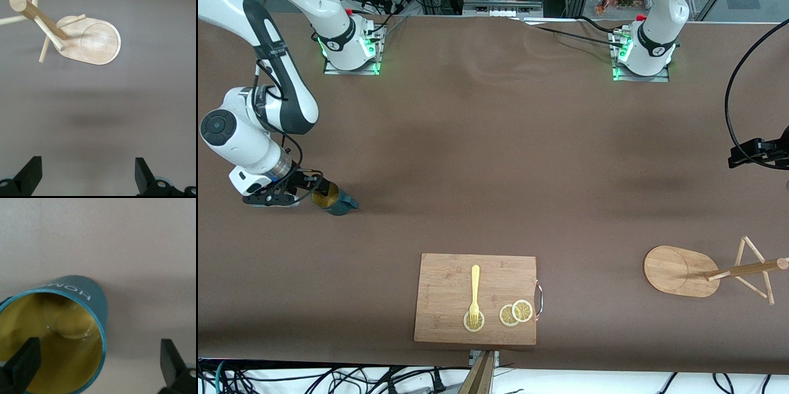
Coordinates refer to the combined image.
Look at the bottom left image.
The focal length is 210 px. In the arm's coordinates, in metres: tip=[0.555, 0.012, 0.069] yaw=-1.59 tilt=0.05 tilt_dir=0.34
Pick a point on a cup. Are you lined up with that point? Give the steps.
Cup: pixel (58, 337)
Where the gripper would land: (102, 343)
Error right in the picture ≈ -0.054 m
Error up in the picture ≈ -0.021 m, after correcting for the viewing angle (in raw pixels, the point is above the landing spot)
Picture right, in the arm's axes = (cos(yaw), sin(yaw)) = (cos(-1.59), sin(-1.59)) = (-0.019, -1.000)
Picture up, in the arm's axes = (-sin(yaw), cos(yaw)) = (1.000, -0.019)
Move = error right × picture right + error up × picture up = -0.054 × (-0.019, -1.000) + (-0.021) × (1.000, -0.019) = (-0.020, 0.054) m
New position = tip + move = (0.555, 0.012) + (-0.020, 0.054) = (0.535, 0.066) m
Distance to move = √((-0.020)² + 0.054²) = 0.058 m
Lined up (within 0.02 m)? 0.058 ≥ 0.02, so no
